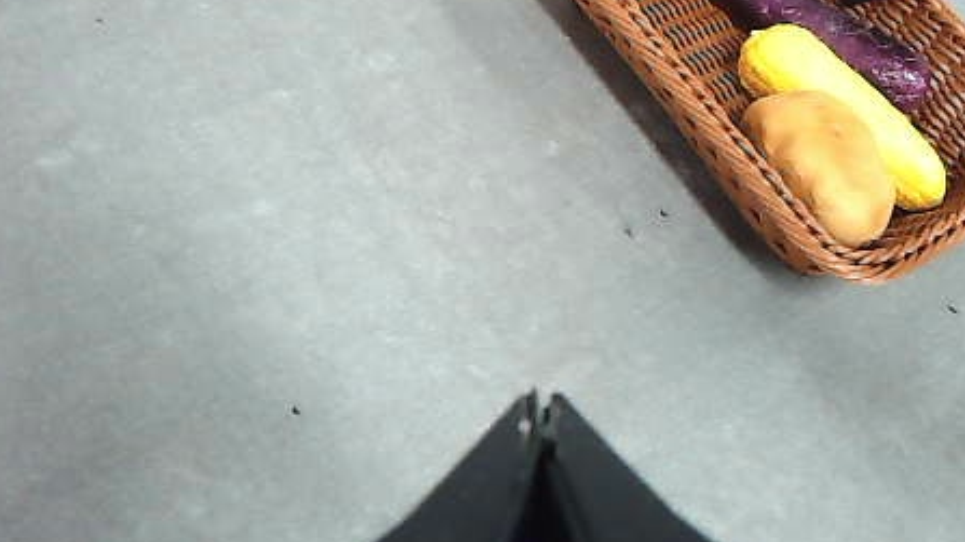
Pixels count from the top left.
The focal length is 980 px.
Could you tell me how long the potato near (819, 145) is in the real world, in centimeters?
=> 8.6
